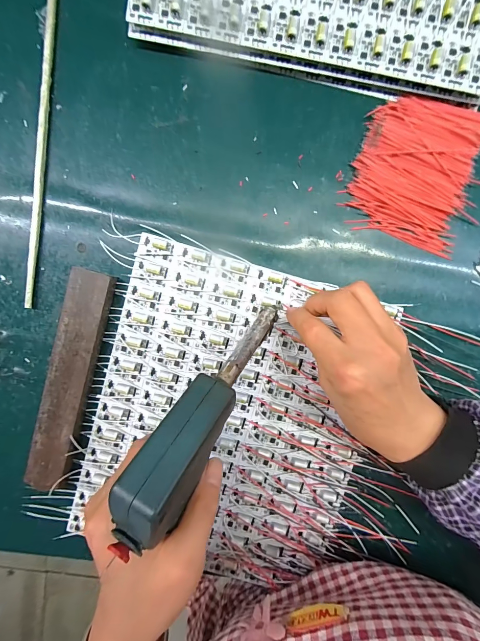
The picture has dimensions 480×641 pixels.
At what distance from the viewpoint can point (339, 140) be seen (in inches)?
10.39

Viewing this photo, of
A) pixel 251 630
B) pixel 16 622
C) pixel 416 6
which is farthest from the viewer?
pixel 16 622

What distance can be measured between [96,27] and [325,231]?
0.253 meters

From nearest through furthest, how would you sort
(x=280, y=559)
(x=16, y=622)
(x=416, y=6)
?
1. (x=416, y=6)
2. (x=280, y=559)
3. (x=16, y=622)

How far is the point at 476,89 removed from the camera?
9.55 inches

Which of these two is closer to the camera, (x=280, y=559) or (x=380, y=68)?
(x=380, y=68)

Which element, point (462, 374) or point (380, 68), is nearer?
point (380, 68)

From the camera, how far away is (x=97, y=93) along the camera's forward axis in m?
0.261

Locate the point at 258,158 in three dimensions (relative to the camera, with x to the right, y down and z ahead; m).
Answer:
(0.016, -0.139, 0.265)

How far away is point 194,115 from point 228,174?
5.6 centimetres

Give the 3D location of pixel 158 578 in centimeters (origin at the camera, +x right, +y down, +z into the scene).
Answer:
(-4.5, 14.2, 16.8)

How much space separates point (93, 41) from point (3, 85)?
0.280ft

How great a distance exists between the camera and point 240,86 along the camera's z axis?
0.258 meters

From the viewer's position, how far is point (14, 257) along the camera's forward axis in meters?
0.278

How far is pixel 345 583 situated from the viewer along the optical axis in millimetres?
243

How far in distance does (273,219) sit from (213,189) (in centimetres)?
5.8

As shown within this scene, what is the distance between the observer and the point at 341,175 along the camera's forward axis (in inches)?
10.48

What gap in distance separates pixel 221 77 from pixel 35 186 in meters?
0.183

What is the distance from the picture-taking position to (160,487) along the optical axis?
145 mm

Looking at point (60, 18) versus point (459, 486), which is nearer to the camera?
point (459, 486)

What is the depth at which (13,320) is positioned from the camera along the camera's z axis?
0.922 feet

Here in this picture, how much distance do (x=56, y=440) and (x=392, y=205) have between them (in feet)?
1.191

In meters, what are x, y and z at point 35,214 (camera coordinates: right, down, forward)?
(-0.178, -0.092, 0.268)
